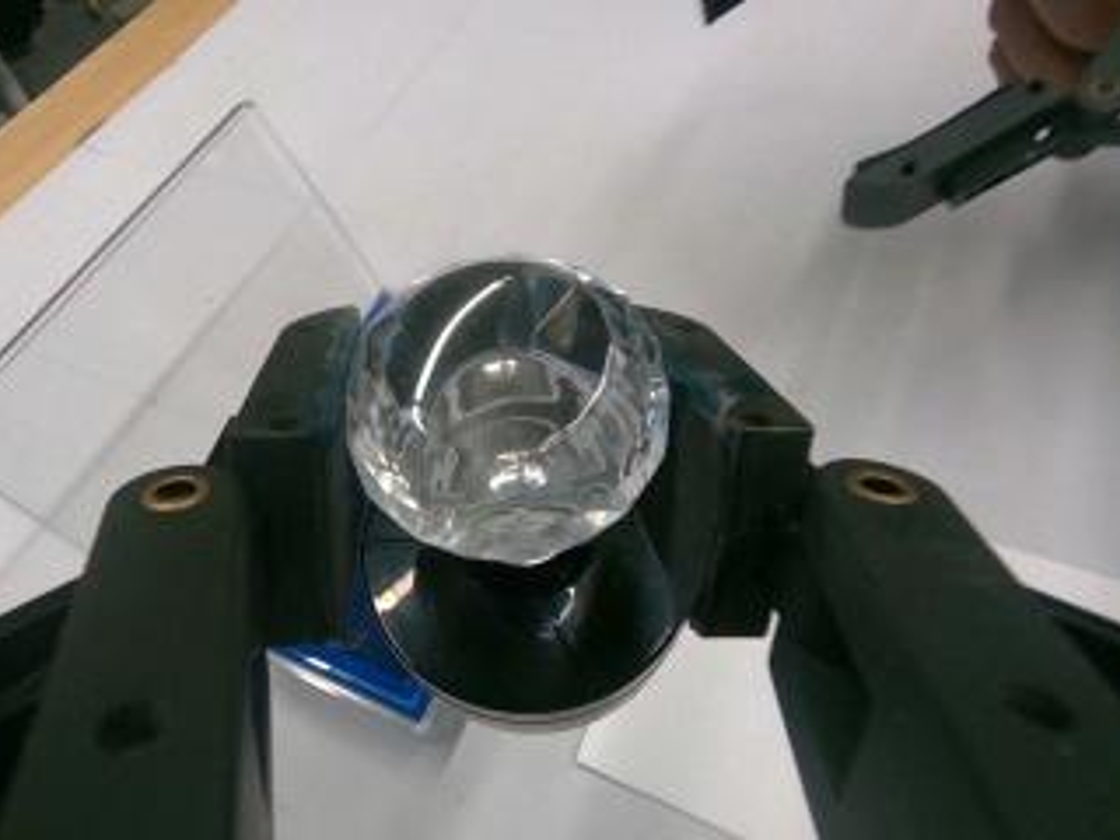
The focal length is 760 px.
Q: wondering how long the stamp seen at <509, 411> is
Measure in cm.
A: 6.4 cm
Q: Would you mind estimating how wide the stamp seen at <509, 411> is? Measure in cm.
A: 3.4 cm
